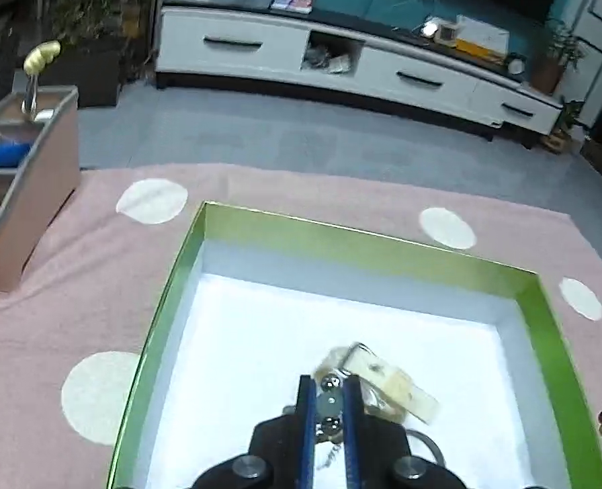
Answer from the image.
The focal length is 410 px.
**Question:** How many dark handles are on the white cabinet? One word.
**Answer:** Three

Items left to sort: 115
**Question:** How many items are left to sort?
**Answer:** 115 items

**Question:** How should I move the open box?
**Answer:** Hold it by opposite sides and keep it level so the things inside don't slide or spill.

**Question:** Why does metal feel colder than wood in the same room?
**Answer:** Metal conducts heat away from your skin faster than wood does.

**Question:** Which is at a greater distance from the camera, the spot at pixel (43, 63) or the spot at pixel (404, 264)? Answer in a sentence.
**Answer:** Given the spot at pixel (43, 63) and the spot at pixel (404, 264), the farther one from the lens is the spot at pixel (404, 264).

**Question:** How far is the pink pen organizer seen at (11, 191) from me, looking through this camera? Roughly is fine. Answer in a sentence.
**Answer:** The camera sees the pink pen organizer seen at (11, 191) at a depth of 26 centimeters.

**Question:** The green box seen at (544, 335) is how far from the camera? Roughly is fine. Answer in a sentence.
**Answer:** The green box seen at (544, 335) is at a depth of 28 centimeters.

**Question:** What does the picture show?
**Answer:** A gripper reaches over small items in an open green-sided box on a pink cloth with white spots, with a long low cabinet in the background.

